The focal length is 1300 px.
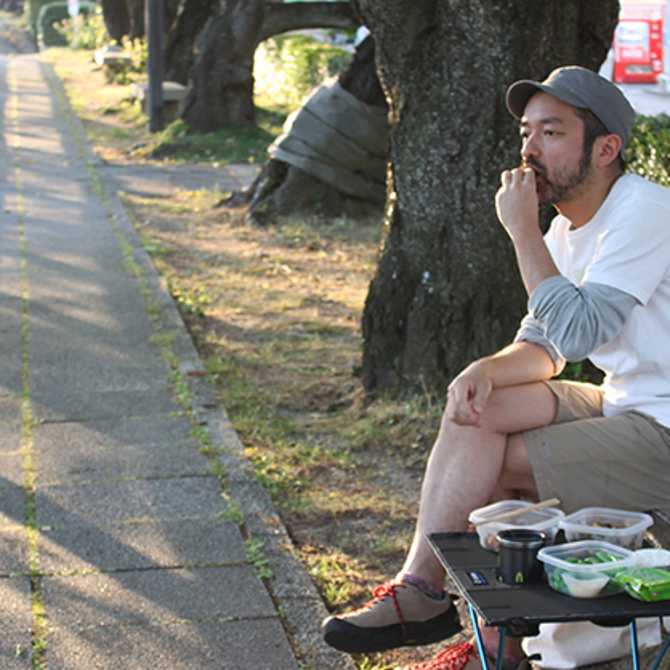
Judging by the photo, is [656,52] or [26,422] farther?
[656,52]

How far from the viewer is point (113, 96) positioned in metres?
22.3

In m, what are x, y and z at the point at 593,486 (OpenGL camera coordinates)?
(0.62, -0.37, -3.17)

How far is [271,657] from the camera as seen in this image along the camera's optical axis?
3398mm

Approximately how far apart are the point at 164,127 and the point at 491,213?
11862mm

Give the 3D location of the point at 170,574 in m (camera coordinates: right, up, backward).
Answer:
(-0.50, -0.73, -3.92)

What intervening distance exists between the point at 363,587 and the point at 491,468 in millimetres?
880

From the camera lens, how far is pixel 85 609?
366cm

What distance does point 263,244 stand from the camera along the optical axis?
32.6 ft

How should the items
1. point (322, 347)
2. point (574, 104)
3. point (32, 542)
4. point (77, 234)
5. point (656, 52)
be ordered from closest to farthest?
point (574, 104) → point (32, 542) → point (322, 347) → point (77, 234) → point (656, 52)

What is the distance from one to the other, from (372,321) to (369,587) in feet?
6.65

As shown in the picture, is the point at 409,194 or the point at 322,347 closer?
the point at 409,194

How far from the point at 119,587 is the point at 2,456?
1.33 meters

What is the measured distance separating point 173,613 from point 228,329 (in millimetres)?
3682

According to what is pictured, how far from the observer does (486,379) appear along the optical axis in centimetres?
321

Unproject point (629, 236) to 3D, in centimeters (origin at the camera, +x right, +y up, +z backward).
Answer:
(69, 23, -311)

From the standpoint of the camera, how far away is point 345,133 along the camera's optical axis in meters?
10.4

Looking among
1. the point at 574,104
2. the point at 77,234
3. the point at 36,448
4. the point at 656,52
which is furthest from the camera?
the point at 656,52

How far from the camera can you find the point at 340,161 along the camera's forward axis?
10.5m

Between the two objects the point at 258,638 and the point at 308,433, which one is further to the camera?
the point at 308,433

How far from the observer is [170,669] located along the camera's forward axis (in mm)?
3333

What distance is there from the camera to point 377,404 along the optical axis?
18.5 feet

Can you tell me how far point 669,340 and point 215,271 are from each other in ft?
19.3
